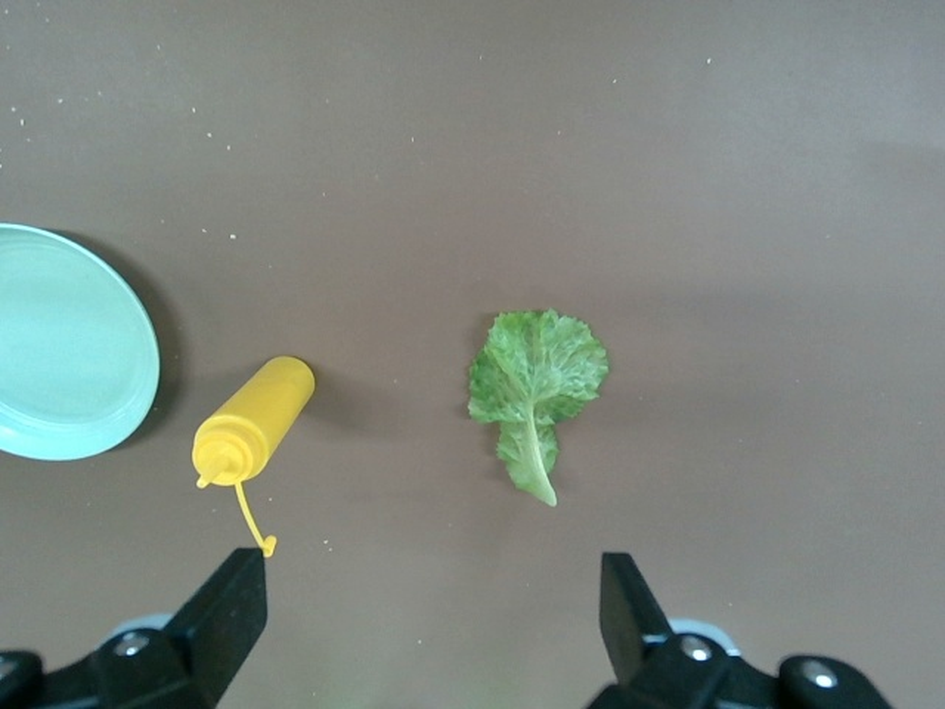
> From the camera's view, which of the two is not the rightmost: the yellow squeeze bottle at column 234, row 443 or the green lettuce leaf?
the yellow squeeze bottle
> To push the green lettuce leaf toward the gripper, which side of it should your hand go on, left or right, as seen from the camera?
right
> Is the pixel column number of the yellow squeeze bottle at column 234, row 443 lower than that of the image's centre column?
yes
